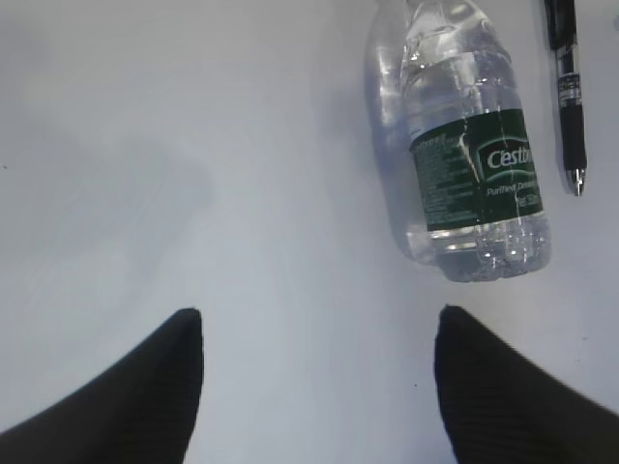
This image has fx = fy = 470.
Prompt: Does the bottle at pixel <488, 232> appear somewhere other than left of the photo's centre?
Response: yes

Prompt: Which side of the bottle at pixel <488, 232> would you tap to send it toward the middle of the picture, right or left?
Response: right

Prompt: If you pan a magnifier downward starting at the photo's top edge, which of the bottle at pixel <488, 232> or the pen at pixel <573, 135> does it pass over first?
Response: the pen

